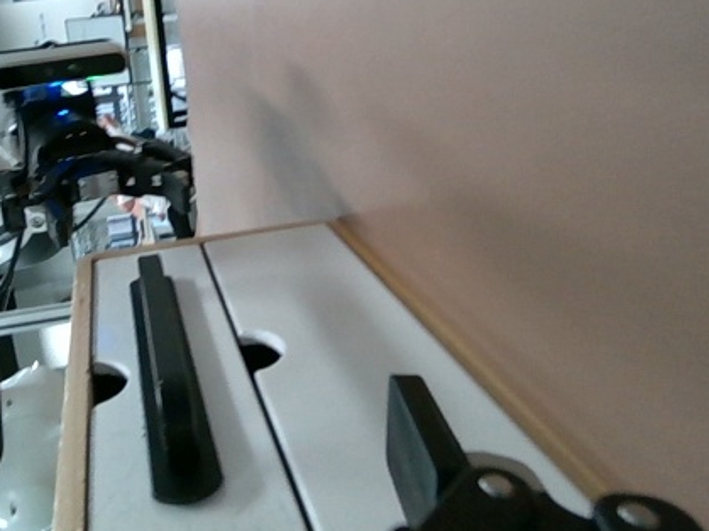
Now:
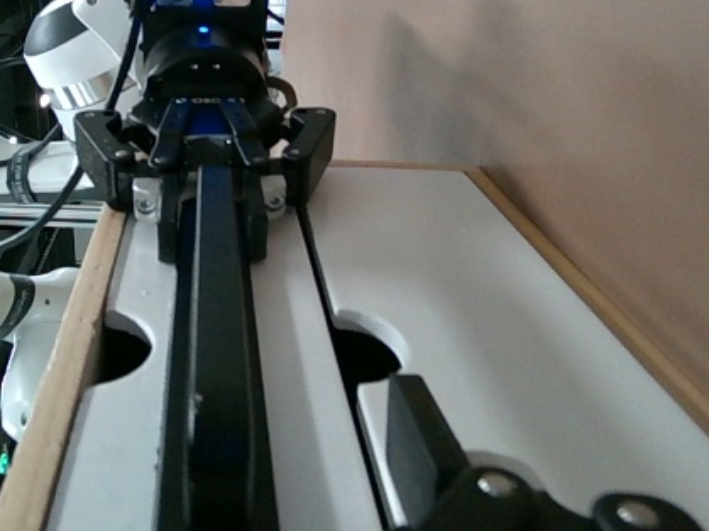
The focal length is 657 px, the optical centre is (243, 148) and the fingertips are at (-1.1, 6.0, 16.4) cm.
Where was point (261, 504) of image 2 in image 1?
[203, 438]
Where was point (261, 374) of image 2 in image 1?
[197, 377]
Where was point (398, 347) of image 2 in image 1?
[280, 346]
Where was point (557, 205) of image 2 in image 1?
[382, 237]
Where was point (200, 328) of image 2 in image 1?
[155, 352]
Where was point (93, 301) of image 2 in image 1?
[84, 357]
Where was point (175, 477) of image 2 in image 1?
[155, 434]
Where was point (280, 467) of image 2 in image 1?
[214, 424]
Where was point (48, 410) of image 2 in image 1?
[71, 422]
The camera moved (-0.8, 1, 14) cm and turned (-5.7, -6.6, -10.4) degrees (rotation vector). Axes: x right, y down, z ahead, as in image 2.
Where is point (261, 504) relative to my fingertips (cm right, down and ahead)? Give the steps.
Same point in image 1: (203, 438)
Lens distortion: small
Without the rotation = (203, 438) rotated by (5.7, 6.6, 10.4) degrees = (235, 357)
Shift in y = 357 - 504 = -147 px
Pixels from centre = 357 - 148 = 209 px
Depth = (focal length * move down - pixels from centre * move ahead) / shift = (657 * 1 - 209 * 14) / (-147) = (657 - 2926) / (-147) = -2269 / (-147) = 15.4 cm
Right of the camera = (x - centre x) * depth / focal length = (261 - 243) * 15.4 / 657 = 0.4 cm
Down from the camera = (y - centre y) * depth / focal length = (504 - 148) * 15.4 / 657 = 8.3 cm
Offset = (right, down, depth) - fingertips = (0.4, 8.3, 15.4) - (-1.1, 6.0, 16.4) = (1.5, 2.3, -1.0) cm
Between the fingers? no
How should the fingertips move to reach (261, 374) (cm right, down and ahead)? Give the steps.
Same point in image 1: (197, 377)
Lens distortion: small
Without the rotation = (197, 377) rotated by (5.7, 6.6, 10.4) degrees = (239, 301)
Shift in y = 301 - 374 = -73 px
Pixels from centre = 301 - 148 = 153 px
Depth = (focal length * move down - pixels from centre * move ahead) / shift = (657 * 1 - 153 * 14) / (-73) = (657 - 2142) / (-73) = -1485 / (-73) = 20.3 cm
Right of the camera = (x - centre x) * depth / focal length = (261 - 243) * 20.3 / 657 = 0.6 cm
Down from the camera = (y - centre y) * depth / focal length = (374 - 148) * 20.3 / 657 = 7.0 cm
Offset = (right, down, depth) - fingertips = (0.6, 7.0, 20.3) - (-1.1, 6.0, 16.4) = (1.7, 1.0, 3.9) cm
Between the fingers? no
